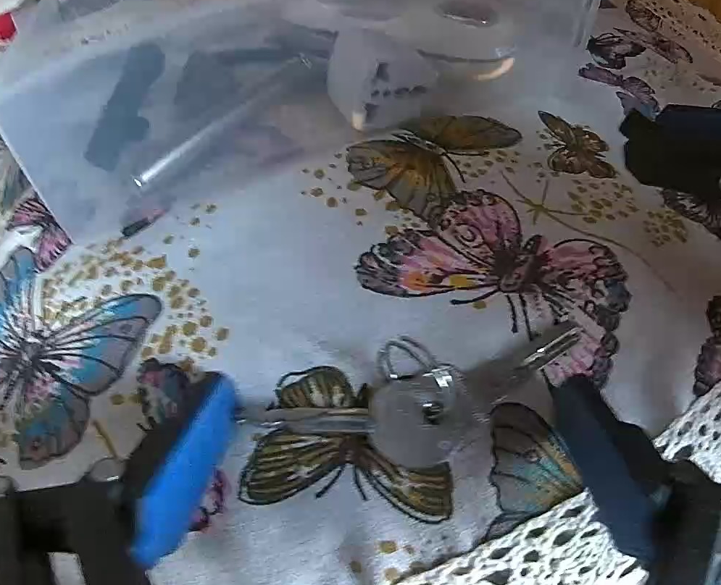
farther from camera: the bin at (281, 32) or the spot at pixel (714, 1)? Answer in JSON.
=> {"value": "spot at pixel (714, 1)"}
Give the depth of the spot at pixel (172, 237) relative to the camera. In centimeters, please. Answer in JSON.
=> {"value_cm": 14.7}
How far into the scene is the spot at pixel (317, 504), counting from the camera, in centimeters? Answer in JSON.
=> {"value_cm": 10.0}
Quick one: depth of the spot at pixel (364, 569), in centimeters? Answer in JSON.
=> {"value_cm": 9.0}
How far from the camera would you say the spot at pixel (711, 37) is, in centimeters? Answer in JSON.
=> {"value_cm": 23.7}
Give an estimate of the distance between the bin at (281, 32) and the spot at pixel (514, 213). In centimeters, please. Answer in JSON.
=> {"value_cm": 10.1}
